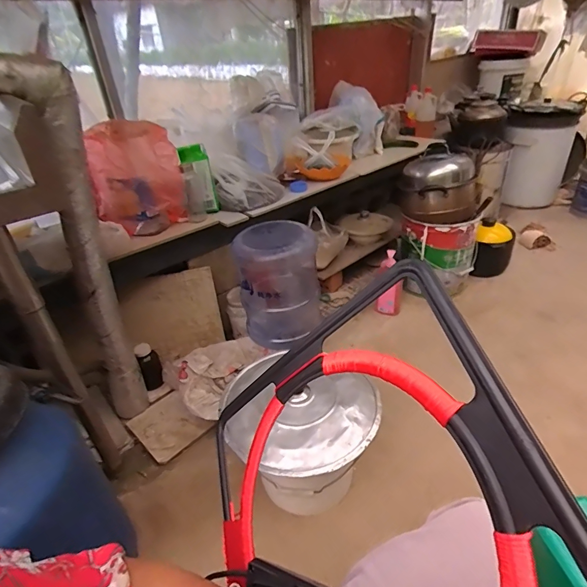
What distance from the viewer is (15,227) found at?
1089 millimetres

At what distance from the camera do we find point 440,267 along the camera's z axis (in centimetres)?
151.1

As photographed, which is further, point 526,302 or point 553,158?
point 553,158

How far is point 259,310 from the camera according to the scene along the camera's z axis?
4.173 ft

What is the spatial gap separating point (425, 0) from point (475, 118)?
601 millimetres

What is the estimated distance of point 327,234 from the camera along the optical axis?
148.1cm

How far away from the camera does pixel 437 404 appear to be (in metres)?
0.267

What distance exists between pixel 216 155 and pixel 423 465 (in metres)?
1.117

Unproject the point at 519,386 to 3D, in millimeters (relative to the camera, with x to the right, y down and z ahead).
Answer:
(639, 262, 1105)

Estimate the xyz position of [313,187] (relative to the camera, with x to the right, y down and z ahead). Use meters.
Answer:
(0.071, -0.377, 1.388)

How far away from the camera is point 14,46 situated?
0.946 meters

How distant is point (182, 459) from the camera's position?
1.084 m

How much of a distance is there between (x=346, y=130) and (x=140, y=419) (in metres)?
1.283

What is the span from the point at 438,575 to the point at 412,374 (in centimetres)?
24.1

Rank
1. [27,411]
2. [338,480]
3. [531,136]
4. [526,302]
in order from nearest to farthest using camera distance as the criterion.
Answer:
[27,411] → [338,480] → [526,302] → [531,136]

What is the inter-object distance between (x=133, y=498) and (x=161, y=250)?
690mm

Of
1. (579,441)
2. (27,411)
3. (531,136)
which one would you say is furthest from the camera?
(531,136)

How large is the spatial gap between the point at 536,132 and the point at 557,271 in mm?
850

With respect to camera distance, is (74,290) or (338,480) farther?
(74,290)

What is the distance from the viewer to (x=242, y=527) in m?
0.390

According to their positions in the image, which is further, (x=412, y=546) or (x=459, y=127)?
(x=459, y=127)

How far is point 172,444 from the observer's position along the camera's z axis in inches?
43.84

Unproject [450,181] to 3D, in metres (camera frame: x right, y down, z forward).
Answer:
(0.558, -0.399, 1.385)
